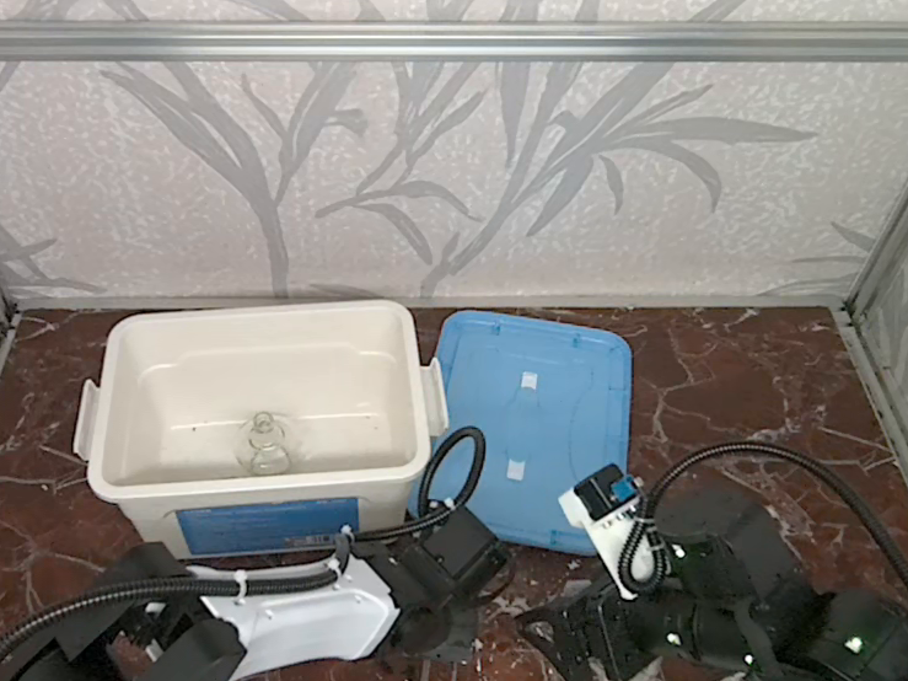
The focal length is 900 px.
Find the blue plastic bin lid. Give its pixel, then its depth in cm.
(456, 476), 105.1 cm
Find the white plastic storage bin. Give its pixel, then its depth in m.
(209, 429), 1.098 m
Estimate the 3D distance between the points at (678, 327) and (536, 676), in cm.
53.9
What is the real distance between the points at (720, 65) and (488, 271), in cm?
38.3
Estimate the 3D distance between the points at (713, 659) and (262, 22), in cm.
76.4
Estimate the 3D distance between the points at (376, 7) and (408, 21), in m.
0.04
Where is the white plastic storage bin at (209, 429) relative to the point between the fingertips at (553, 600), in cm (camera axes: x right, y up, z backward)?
-35.6, 12.5, -34.2
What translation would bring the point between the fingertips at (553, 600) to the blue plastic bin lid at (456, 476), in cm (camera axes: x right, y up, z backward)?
-6.0, 7.3, -29.5
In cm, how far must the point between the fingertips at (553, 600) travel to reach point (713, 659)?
16.7
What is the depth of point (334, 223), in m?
1.18
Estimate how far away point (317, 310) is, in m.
0.98
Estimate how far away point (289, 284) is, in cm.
126.2
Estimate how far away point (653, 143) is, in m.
1.10
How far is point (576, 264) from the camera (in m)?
1.25
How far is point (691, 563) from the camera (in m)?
0.58
